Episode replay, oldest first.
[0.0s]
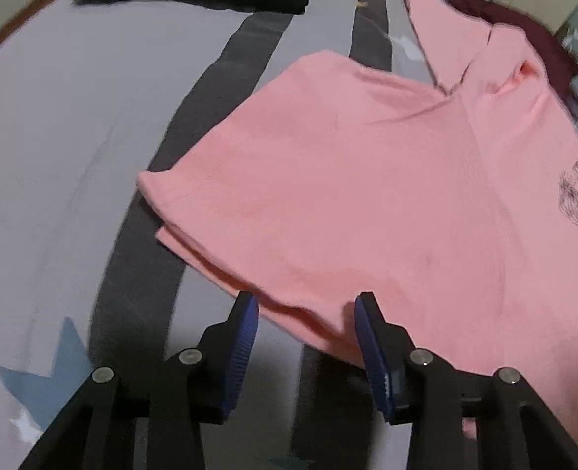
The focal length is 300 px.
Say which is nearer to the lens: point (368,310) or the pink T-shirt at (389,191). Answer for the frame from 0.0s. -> Point (368,310).
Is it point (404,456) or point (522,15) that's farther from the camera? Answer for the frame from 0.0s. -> Point (522,15).
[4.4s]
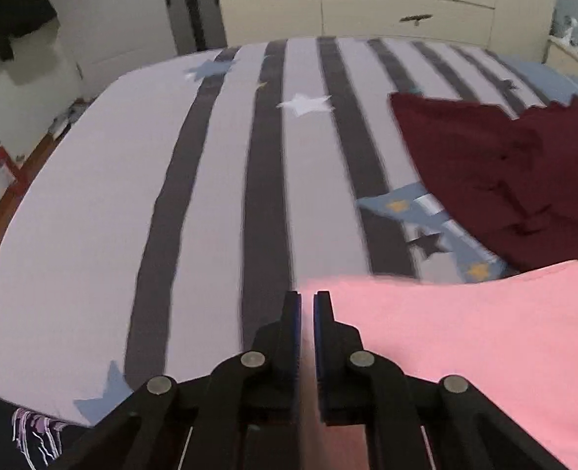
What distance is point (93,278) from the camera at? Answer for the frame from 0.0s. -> 12.5 centimeters.
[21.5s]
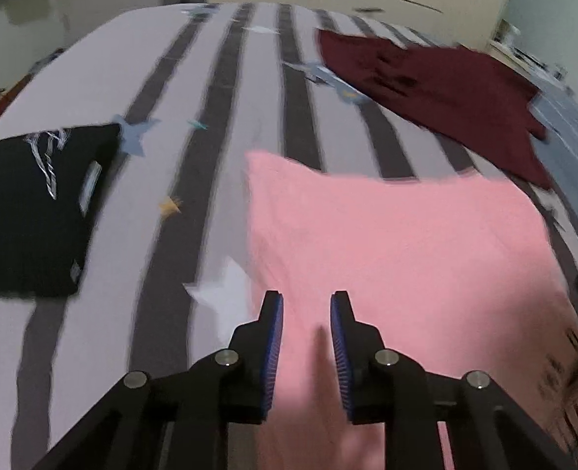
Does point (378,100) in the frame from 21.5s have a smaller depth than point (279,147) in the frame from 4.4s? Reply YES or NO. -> NO.
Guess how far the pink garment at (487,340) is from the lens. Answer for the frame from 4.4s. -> 17.4 centimeters.
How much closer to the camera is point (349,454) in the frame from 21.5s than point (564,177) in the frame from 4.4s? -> 9.0 centimeters.
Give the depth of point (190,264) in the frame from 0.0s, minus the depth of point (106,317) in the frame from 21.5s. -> -3.7 centimeters.
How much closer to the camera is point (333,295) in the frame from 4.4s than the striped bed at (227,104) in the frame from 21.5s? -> 12.0 centimeters.
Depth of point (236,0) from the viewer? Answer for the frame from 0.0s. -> 22.9 centimeters.
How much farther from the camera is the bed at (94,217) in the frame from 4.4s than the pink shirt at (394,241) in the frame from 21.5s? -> 7.1 centimeters.
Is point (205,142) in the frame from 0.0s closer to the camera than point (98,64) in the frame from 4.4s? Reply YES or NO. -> YES.
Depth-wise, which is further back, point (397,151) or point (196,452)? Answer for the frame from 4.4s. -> Point (397,151).
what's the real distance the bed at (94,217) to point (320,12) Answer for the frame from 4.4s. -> 110.5 centimeters.
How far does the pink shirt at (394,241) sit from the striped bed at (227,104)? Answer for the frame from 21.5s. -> 24.9 centimeters.
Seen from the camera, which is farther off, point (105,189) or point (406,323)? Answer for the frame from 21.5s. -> Point (105,189).
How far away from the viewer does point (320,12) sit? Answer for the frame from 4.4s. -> 93.3 centimeters.
